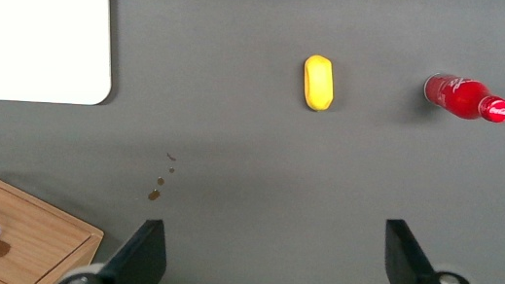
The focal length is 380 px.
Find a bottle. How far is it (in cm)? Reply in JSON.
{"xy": [468, 98], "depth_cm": 45.2}
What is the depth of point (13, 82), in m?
0.595
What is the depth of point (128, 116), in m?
0.601
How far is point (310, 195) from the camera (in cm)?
61.5
